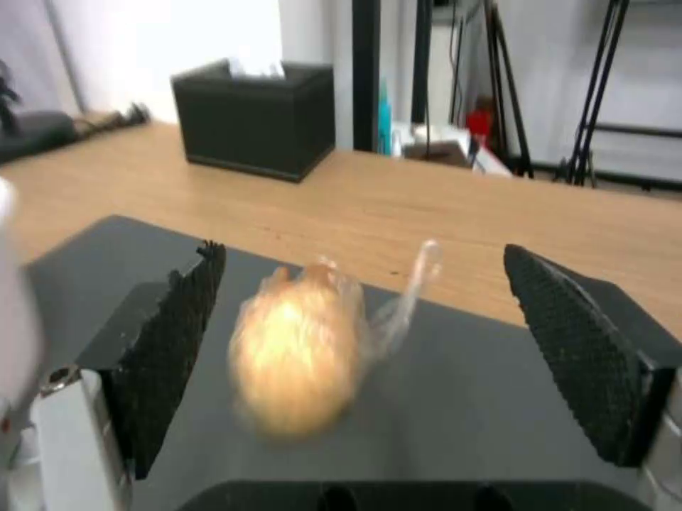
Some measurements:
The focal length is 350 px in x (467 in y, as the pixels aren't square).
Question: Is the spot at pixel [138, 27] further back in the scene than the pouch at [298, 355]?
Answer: yes

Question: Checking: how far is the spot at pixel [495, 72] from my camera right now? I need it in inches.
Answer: 85.0

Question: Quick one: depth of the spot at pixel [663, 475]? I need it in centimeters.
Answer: 7.0

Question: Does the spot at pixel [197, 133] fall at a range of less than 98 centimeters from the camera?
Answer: yes

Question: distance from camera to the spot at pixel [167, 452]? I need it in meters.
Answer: 0.206

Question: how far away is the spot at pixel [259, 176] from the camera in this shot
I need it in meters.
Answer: 0.482

